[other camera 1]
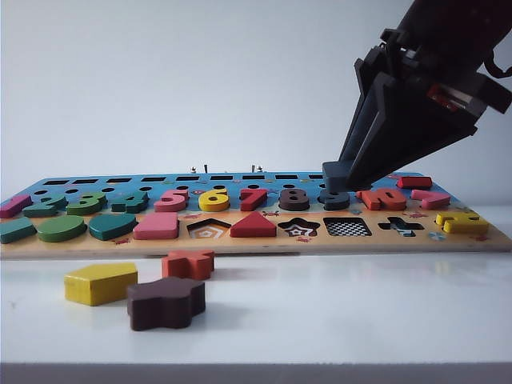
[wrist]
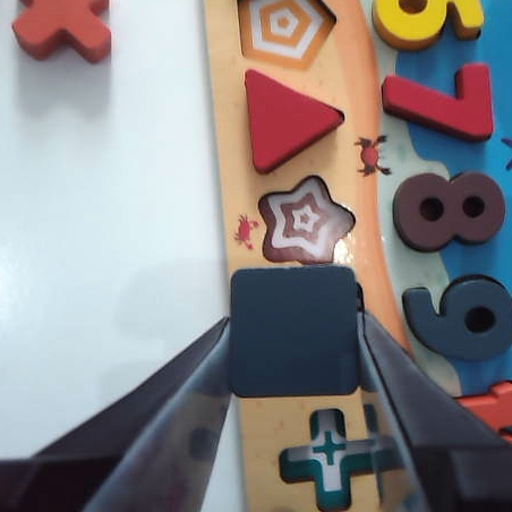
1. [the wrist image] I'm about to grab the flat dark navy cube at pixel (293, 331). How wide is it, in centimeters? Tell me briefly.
It measures about 2.8 centimetres.
